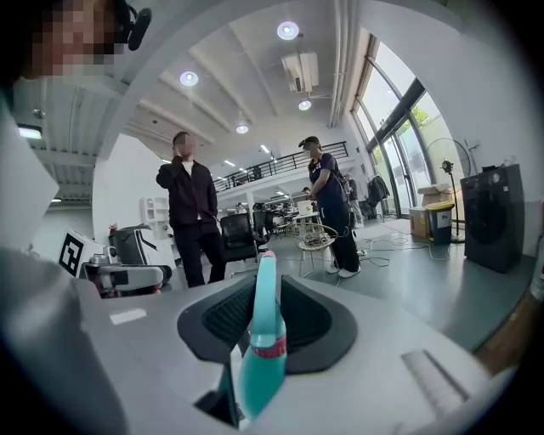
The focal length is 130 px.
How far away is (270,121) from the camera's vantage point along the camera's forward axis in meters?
5.99

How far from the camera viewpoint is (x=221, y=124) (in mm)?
5811

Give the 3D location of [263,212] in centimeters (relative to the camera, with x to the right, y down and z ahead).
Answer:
(-10.9, -0.3, 268.6)

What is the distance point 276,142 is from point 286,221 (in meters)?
4.12

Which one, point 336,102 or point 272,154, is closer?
point 336,102

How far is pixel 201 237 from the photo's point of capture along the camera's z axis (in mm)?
1063

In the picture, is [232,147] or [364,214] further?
[232,147]

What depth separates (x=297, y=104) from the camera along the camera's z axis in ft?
16.38

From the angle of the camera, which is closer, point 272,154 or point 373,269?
point 373,269

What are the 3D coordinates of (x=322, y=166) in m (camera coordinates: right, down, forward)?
(0.581, -0.501, 1.293)

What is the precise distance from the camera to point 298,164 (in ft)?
19.52

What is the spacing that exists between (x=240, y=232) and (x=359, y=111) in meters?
5.81

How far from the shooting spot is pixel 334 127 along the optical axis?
5.18 meters

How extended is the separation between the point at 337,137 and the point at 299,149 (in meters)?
1.98

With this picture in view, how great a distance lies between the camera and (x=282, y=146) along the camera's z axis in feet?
20.18

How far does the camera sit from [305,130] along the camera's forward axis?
5640 millimetres

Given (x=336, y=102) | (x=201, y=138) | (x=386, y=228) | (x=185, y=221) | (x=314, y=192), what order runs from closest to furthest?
(x=185, y=221) → (x=314, y=192) → (x=386, y=228) → (x=336, y=102) → (x=201, y=138)

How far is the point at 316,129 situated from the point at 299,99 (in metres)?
1.64

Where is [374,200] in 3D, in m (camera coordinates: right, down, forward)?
(3.290, -0.402, 3.341)

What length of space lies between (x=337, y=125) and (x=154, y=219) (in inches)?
318.88

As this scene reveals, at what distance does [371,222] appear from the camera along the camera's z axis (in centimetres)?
345.0

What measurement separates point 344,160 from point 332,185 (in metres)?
5.08

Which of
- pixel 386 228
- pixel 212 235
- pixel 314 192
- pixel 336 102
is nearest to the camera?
pixel 212 235
